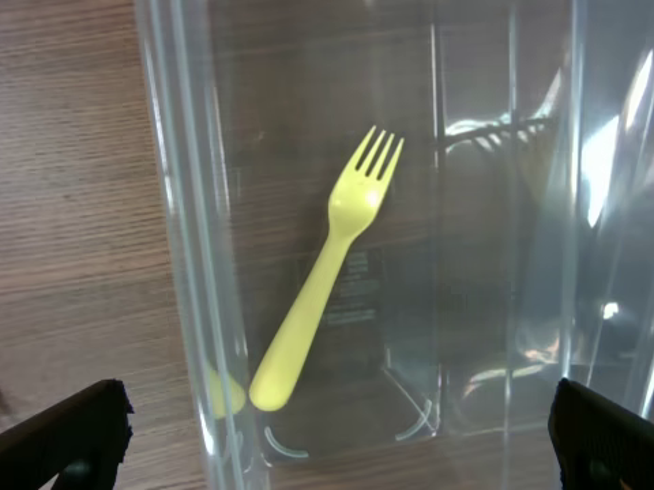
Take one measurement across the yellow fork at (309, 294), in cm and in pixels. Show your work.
Actual size ≈ 14.5 cm
Edge pixels: (257, 406), (371, 166)
Size in pixels = √((371 − 257)² + (406 − 166)²) = 266 px
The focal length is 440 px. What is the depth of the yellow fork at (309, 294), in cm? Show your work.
Depth = focal length × actual size ÷ size in pixels = 440 × 14.5 ÷ 266 = 24.0 cm
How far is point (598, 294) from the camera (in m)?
0.275
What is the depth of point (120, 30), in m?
0.200
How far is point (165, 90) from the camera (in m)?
0.208
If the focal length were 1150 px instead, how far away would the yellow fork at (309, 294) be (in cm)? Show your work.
Depth = focal length × actual size ÷ size in pixels = 1150 × 14.5 ÷ 266 = 62.7 cm
